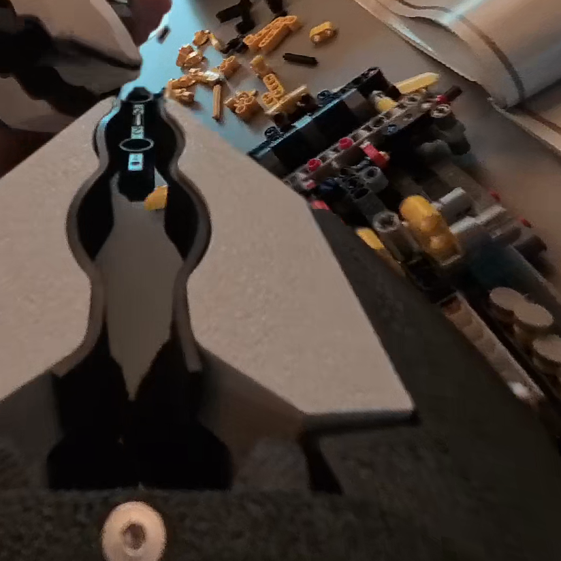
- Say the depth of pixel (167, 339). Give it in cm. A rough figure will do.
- 27 cm
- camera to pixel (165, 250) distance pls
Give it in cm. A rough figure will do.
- 31 cm
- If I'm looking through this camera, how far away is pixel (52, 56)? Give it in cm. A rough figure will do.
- 17 cm
